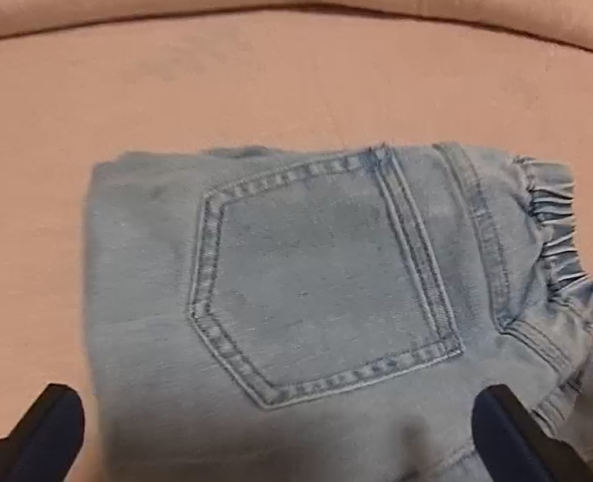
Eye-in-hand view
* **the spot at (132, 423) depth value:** 16 centimeters
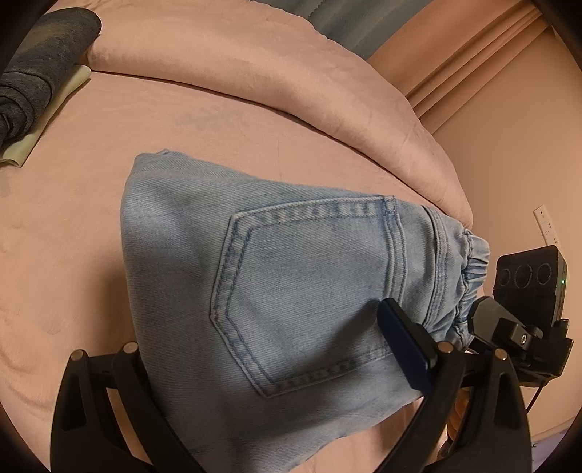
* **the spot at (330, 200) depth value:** 9 centimeters
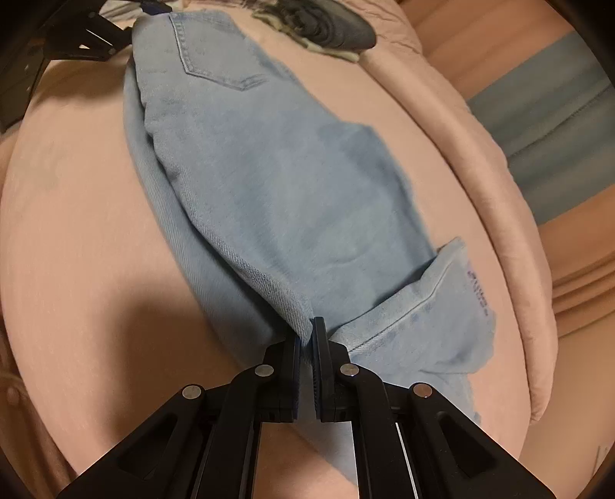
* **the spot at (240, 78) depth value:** 18 centimeters
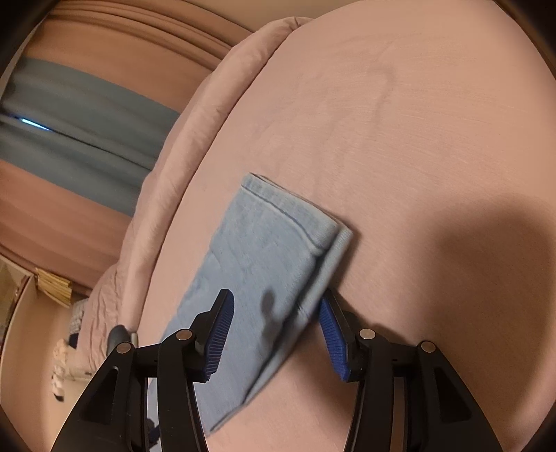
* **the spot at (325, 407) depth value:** 9 centimeters
